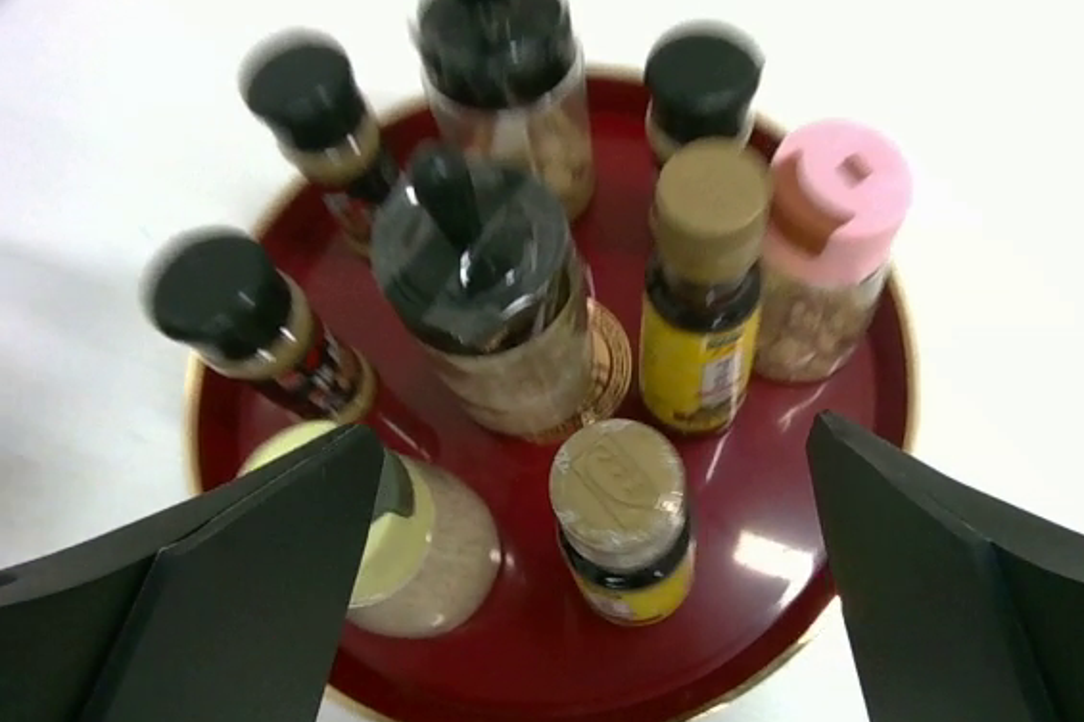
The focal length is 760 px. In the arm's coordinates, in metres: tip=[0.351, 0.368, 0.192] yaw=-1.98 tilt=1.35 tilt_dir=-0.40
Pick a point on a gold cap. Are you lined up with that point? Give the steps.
Gold cap: at (618, 515)
Spot straight below the gripper: (600, 464)
Error right in the picture: about 0.003 m
Error up in the picture: about -0.010 m
Picture right, in the arm's axes = (cos(yaw), sin(yaw)) = (cos(-1.98), sin(-1.98)) = (-0.398, -0.917)
Picture up, in the arm's axes = (-sin(yaw), cos(yaw)) = (0.917, -0.398)
Move = error right * picture right + error up * picture up = 0.003 * (-0.398, -0.917) + (-0.010) * (0.917, -0.398) = (-0.010, 0.001) m
Goal = tip + move = (0.351, 0.368) + (-0.010, 0.001) = (0.341, 0.369) m
Distance to move = sqrt((-0.010)^2 + 0.001^2) = 0.010 m
Lined up (within 0.02 m)? 0.010 < 0.02, so yes
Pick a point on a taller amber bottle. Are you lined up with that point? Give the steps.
Taller amber bottle: at (701, 285)
Spot straight below the gripper: (600, 464)
Error right in the picture: about 0.025 m
Error up in the picture: about 0.055 m
Picture right, in the arm's axes = (cos(yaw), sin(yaw)) = (cos(-1.98), sin(-1.98)) = (-0.398, -0.917)
Picture up, in the arm's axes = (-sin(yaw), cos(yaw)) = (0.917, -0.398)
Move = error right * picture right + error up * picture up = 0.025 * (-0.398, -0.917) + 0.055 * (0.917, -0.398) = (0.040, -0.045) m
Goal = tip + move = (0.351, 0.368) + (0.040, -0.045) = (0.391, 0.323) m
Distance to move = sqrt(0.040^2 + (-0.045)^2) = 0.060 m
Lined up (within 0.02 m)? 0.060 >= 0.02, so no
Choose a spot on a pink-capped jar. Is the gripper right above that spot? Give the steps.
Pink-capped jar: at (829, 246)
Spot straight below the gripper: (600, 464)
Error right in the picture: about 0.068 m
Error up in the picture: about 0.082 m
Picture right, in the arm's axes = (cos(yaw), sin(yaw)) = (cos(-1.98), sin(-1.98)) = (-0.398, -0.917)
Picture up, in the arm's axes = (-sin(yaw), cos(yaw)) = (0.917, -0.398)
Move = error right * picture right + error up * picture up = 0.068 * (-0.398, -0.917) + 0.082 * (0.917, -0.398) = (0.048, -0.095) m
Goal = tip + move = (0.351, 0.368) + (0.048, -0.095) = (0.399, 0.273) m
Distance to move = sqrt(0.048^2 + (-0.095)^2) = 0.106 m
Lined up (within 0.02 m)? 0.106 >= 0.02, so no
